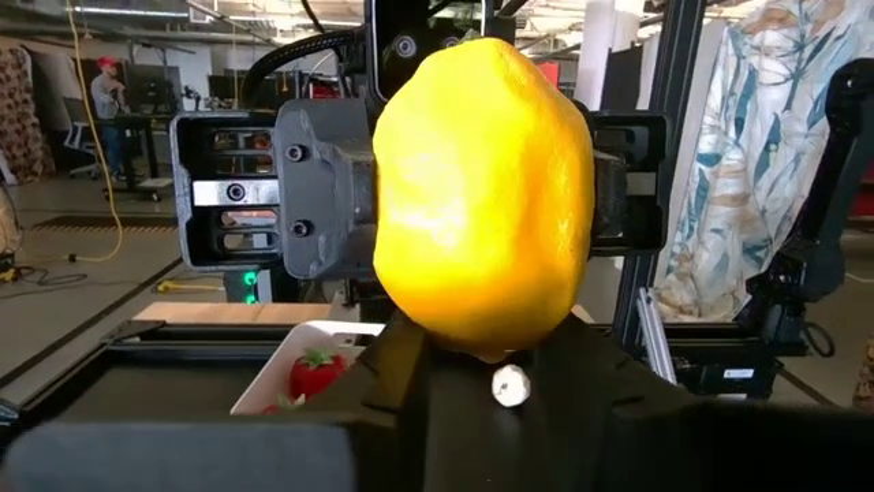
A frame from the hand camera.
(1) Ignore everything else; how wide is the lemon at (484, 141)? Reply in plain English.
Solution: 4.3 centimeters, roughly.
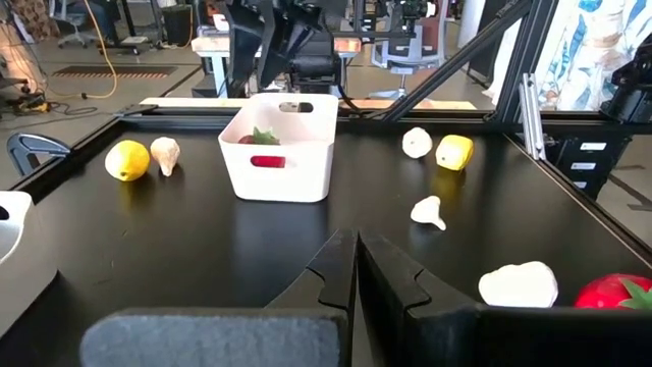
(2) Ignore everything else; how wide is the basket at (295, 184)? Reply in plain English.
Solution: 13.0 centimeters, roughly.
